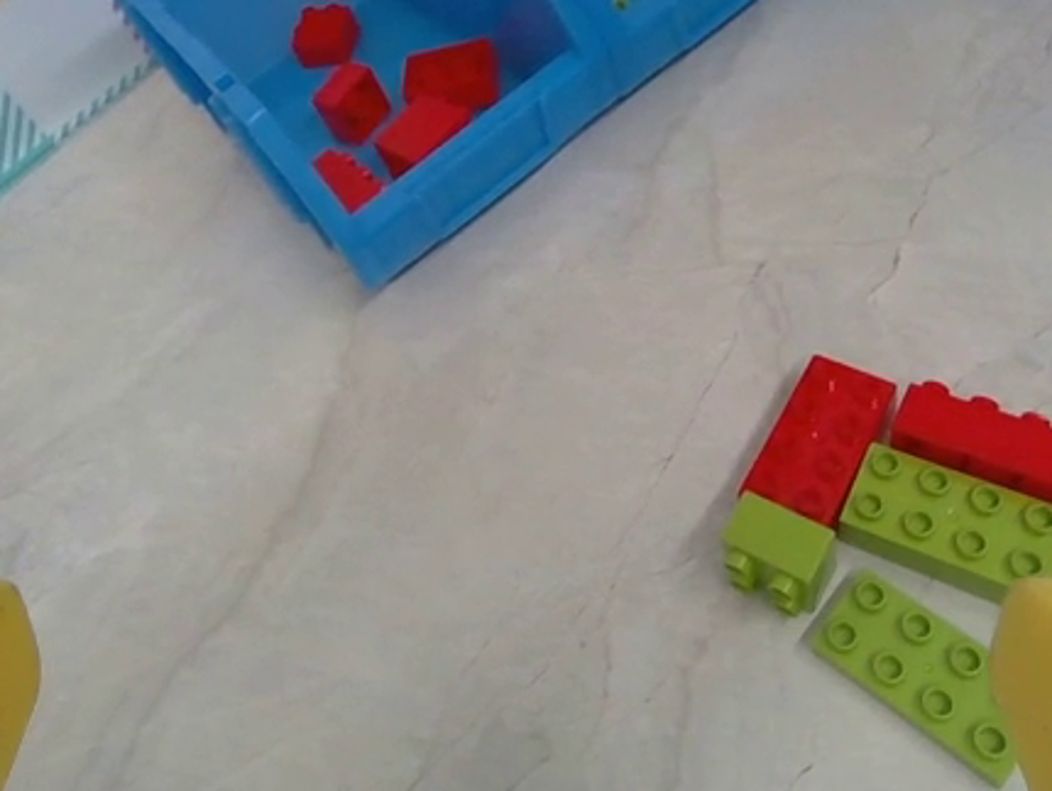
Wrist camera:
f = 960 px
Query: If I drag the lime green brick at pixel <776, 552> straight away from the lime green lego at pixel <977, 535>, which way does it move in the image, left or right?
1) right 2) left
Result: 2
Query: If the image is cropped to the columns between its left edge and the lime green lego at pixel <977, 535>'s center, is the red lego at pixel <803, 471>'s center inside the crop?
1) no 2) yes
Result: 2
